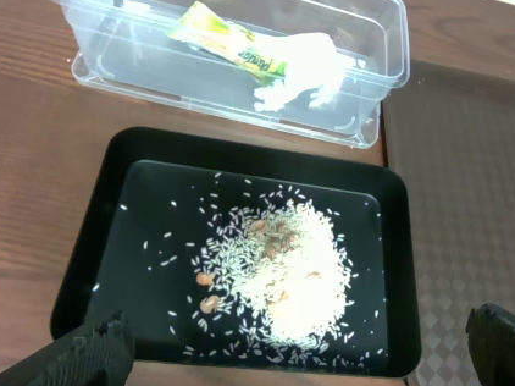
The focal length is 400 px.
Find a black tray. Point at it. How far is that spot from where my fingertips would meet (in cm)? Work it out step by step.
Where the fingertips would meet: pixel (293, 328), depth ≈ 9.5 cm
Black tray: pixel (162, 164), depth ≈ 37.1 cm
Ahead = object depth - fingertip depth = 37.1 - 9.5 = 27.6 cm
Right of the fingertips ≈ -12.5 cm
Down from the fingertips ≈ -5.6 cm
Total distance = sqrt(ahead^2 + right^2 + down^2) = sqrt(27.6^2 + (-12.5)^2 + (-5.6)^2) = 30.8 cm
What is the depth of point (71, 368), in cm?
7.1
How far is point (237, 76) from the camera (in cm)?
36.9
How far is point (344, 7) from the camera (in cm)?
43.2
